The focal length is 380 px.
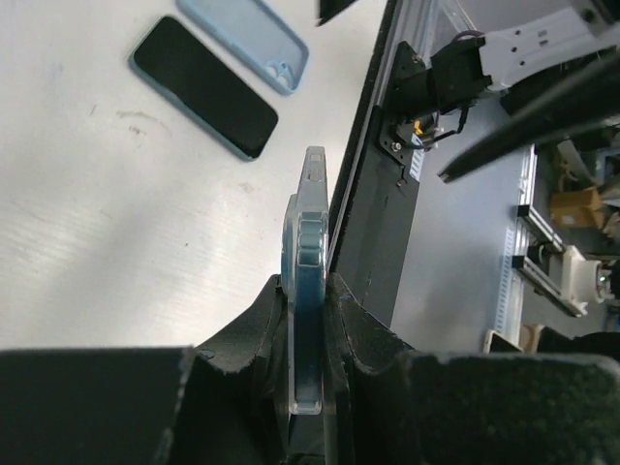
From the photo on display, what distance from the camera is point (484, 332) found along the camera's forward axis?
73.4 centimetres

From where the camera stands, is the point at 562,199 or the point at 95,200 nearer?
the point at 95,200

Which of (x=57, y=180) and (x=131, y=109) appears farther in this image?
(x=131, y=109)

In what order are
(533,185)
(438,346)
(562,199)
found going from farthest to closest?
(562,199)
(533,185)
(438,346)

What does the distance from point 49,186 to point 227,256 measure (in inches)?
6.35

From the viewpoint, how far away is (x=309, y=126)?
47.0 centimetres

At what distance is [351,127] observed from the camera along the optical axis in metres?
0.519

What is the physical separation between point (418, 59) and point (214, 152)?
0.410m

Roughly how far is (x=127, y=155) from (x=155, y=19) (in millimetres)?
135

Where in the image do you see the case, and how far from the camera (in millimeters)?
(244,42), 404 millimeters

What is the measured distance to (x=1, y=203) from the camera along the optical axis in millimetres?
269

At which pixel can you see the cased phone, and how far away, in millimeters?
(310, 261), 112 millimeters

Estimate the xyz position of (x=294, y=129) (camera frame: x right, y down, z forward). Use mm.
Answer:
(-18, -128, 454)

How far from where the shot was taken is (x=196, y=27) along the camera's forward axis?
373mm

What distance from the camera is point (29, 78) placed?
0.286 m

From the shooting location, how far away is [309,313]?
11.2 centimetres

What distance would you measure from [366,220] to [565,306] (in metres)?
0.801

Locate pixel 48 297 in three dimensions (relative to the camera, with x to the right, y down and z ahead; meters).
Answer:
(-0.197, 0.047, 0.284)

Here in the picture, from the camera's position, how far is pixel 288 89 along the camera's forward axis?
0.435m
